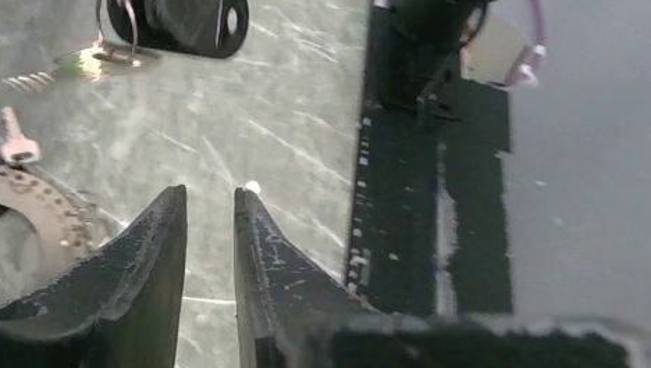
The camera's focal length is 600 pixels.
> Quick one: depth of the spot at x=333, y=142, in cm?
approx. 47.7 centimetres
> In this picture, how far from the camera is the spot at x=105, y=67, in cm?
approx. 45.3 centimetres
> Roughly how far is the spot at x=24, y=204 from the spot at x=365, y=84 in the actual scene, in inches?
approx. 11.3 inches
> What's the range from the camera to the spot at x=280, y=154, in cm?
approx. 45.8 centimetres
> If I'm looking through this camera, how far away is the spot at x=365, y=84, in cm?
approx. 51.3 centimetres
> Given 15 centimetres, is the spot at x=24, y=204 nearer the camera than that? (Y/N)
N
